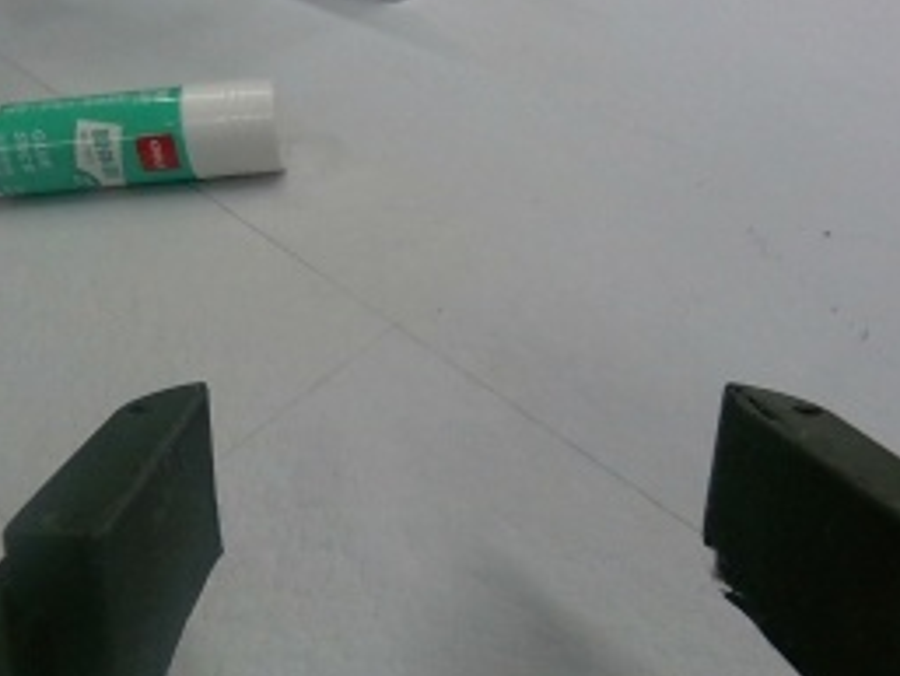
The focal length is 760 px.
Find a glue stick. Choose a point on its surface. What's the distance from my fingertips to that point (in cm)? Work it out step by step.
Where the fingertips would meet: at (454, 450), depth ≈ 11.2 cm
Glue stick: at (176, 134), depth ≈ 20.5 cm
Ahead = object depth - fingertip depth = 20.5 - 11.2 = 9.3 cm
Right of the fingertips ≈ -6.7 cm
Down from the fingertips ≈ -7.8 cm
Distance = √(ahead² + right² + down²) = √(9.3² + (-6.7)² + (-7.8)²) = 13.9 cm
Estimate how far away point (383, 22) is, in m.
0.278
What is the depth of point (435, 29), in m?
0.272
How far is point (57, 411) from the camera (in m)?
0.172
